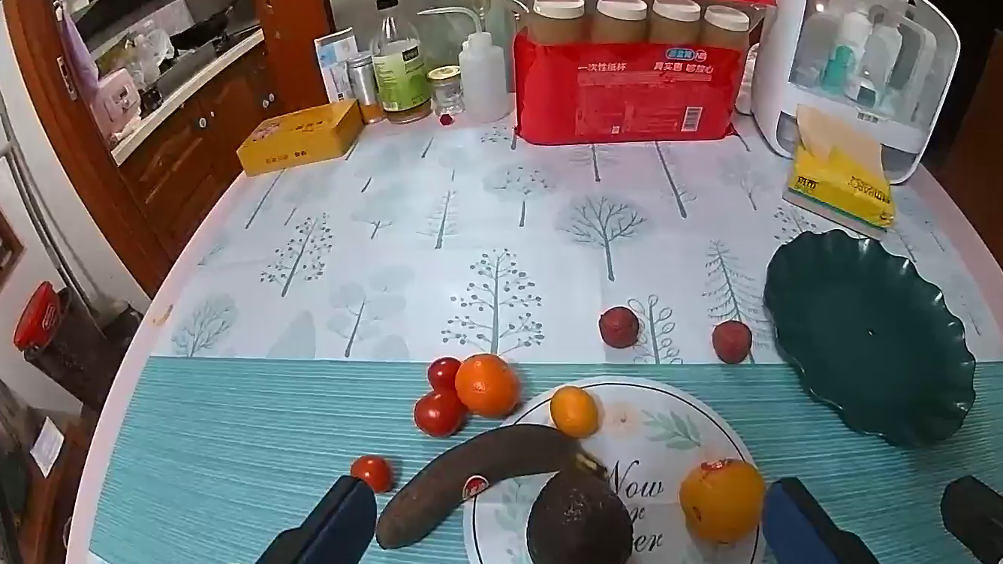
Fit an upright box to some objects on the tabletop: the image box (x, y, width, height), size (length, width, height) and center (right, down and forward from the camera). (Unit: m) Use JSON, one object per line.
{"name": "red tomato", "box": [414, 391, 53, 47], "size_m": [0.032, 0.026, 0.026], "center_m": [-0.041, 0.093, 0.308]}

